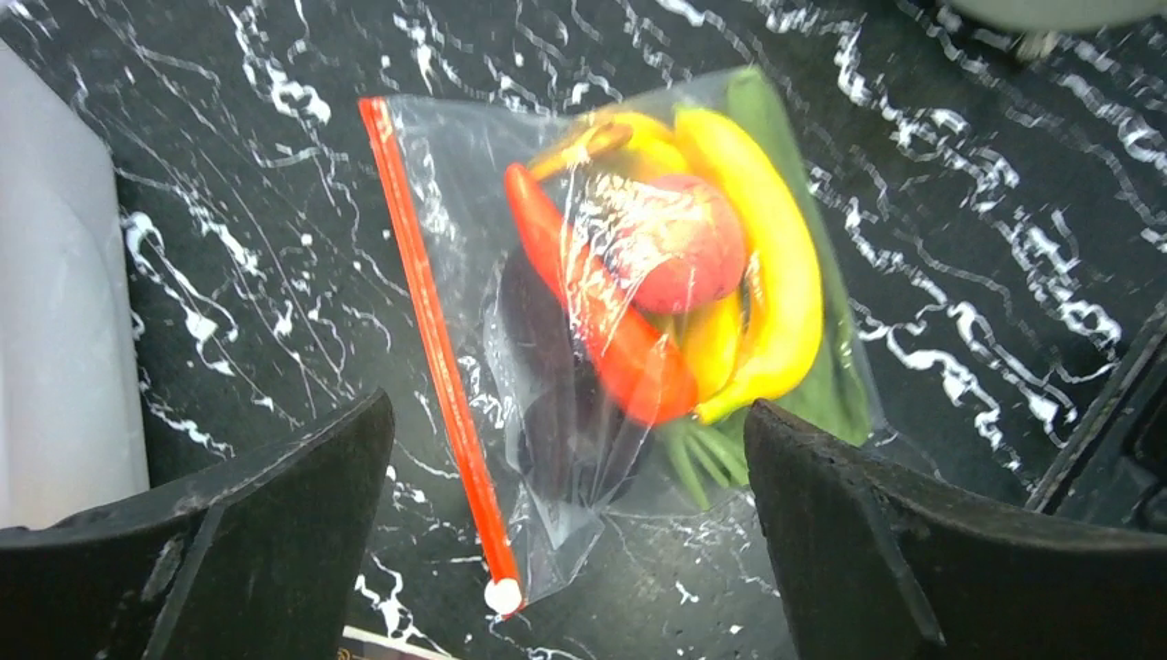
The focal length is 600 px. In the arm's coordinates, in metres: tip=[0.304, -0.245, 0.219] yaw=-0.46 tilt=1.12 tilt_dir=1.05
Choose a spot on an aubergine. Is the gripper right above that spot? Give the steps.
Aubergine: pixel (581, 443)
Going straight down, the gripper lands at: (531, 446)
Error right in the picture ≈ 0.024 m
Error up in the picture ≈ 0.001 m
Picture right, in the arm's axes = (cos(yaw), sin(yaw)) = (cos(-0.46), sin(-0.46)) = (0.896, -0.444)
Picture up, in the arm's axes = (-sin(yaw), cos(yaw)) = (0.444, 0.896)
Move = error right · picture right + error up · picture up = 0.024 · (0.896, -0.444) + 0.001 · (0.444, 0.896) = (0.022, -0.010) m
Target = tip + move = (0.304, -0.245) + (0.022, -0.010) = (0.326, -0.255) m
Distance to move = √(0.022² + (-0.010)²) = 0.024 m
Lined up (within 0.02 m)? 0.024 ≥ 0.02, so no
